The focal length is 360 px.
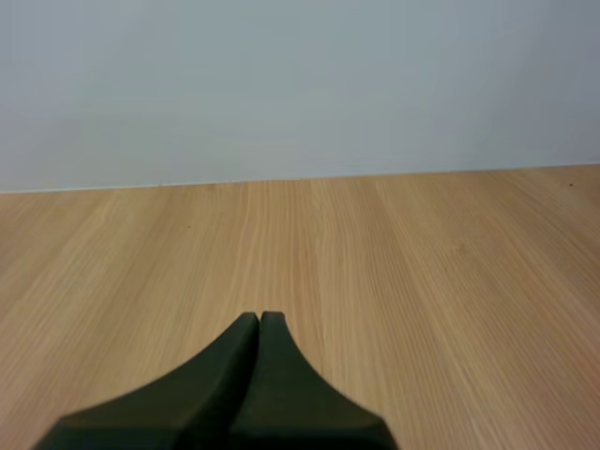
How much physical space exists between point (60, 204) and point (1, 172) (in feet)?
0.320

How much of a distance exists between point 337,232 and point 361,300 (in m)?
0.101

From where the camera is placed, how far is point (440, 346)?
26.2 centimetres

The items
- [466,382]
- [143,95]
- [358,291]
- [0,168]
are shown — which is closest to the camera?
[466,382]

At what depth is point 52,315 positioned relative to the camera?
0.301 m

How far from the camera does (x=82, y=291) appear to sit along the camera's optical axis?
325mm

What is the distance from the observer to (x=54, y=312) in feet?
0.997

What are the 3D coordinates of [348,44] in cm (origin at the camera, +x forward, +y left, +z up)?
(39.5, -5.0, 20.1)

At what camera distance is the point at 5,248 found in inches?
15.09

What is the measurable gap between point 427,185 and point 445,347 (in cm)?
25.3

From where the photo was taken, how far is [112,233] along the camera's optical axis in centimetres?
40.0

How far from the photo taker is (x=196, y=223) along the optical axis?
0.410m

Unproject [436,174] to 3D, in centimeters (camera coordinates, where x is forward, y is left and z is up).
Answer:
(48.5, -17.9, 7.2)

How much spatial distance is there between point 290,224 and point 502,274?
21.2cm

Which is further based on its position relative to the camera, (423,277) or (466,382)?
(423,277)

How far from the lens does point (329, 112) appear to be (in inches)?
17.31

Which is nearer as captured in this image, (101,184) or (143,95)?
(143,95)

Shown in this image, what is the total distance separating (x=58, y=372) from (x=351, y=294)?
0.226 m

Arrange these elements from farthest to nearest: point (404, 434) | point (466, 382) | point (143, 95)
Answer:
point (143, 95) > point (466, 382) > point (404, 434)

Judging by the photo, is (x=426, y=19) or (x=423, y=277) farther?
(x=426, y=19)

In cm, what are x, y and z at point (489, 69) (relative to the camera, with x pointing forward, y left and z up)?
(41.6, -21.7, 18.4)

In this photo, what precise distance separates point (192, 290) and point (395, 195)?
0.262 m

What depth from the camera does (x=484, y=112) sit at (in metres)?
0.447
